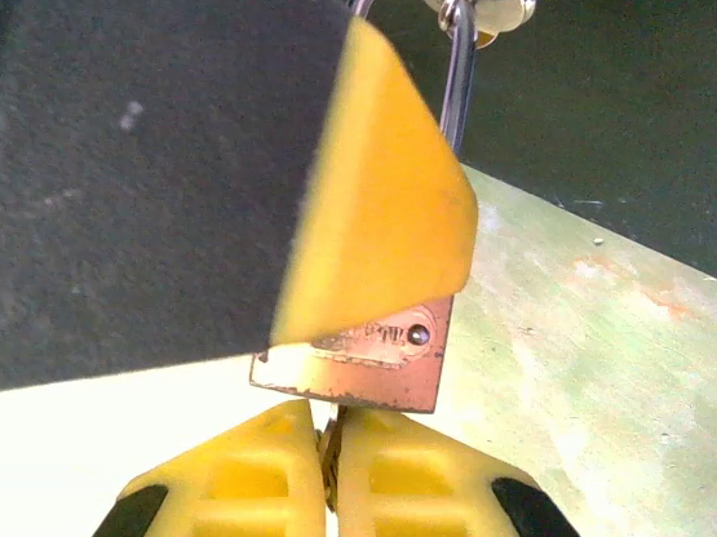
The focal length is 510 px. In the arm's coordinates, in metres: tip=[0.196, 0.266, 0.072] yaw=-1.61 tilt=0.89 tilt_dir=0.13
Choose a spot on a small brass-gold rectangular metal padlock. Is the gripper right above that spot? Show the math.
Small brass-gold rectangular metal padlock: pixel (364, 372)
Going straight down, the gripper lands at: (329, 426)
Gap right in the picture ≈ 0.010 m
Gap up in the picture ≈ 0.005 m
Picture right, in the arm's axes = (cos(yaw), sin(yaw)) = (cos(-1.61), sin(-1.61)) = (-0.039, -0.999)
Picture up, in the arm's axes = (-sin(yaw), cos(yaw)) = (0.999, -0.039)
Move = gap right × picture right + gap up × picture up = 0.010 × (-0.039, -0.999) + 0.005 × (0.999, -0.039) = (0.005, -0.010) m
Target = tip + move = (0.196, 0.266) + (0.005, -0.010) = (0.201, 0.256) m
Distance to move = √(0.005² + (-0.010)²) = 0.011 m
Lined up (within 0.02 m)? 0.011 < 0.02, so yes
